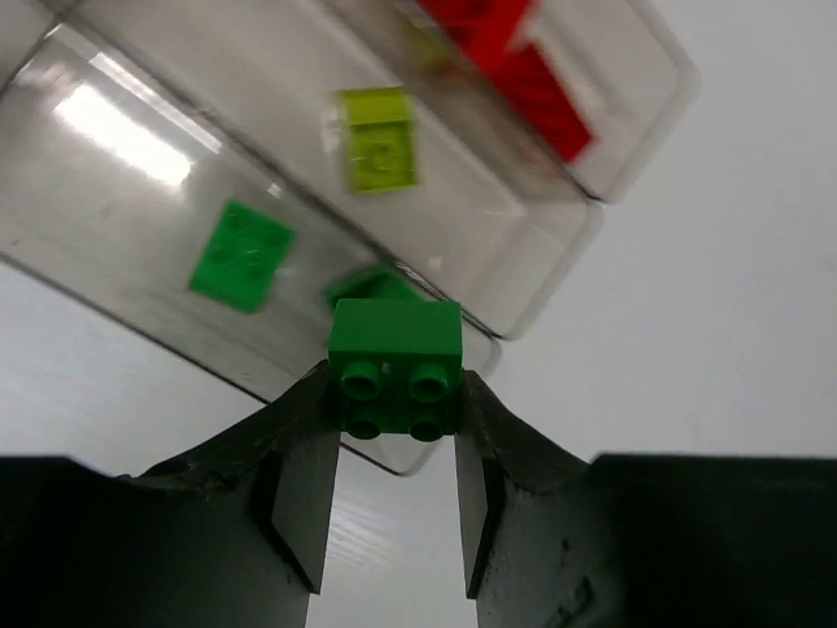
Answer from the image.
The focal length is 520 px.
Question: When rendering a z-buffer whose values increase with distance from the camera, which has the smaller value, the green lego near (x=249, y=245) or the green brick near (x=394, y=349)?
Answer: the green brick

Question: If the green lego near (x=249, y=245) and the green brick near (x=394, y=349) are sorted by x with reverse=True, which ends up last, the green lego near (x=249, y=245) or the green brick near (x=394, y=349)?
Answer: the green lego

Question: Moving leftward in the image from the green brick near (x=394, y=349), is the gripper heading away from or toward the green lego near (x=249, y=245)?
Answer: toward

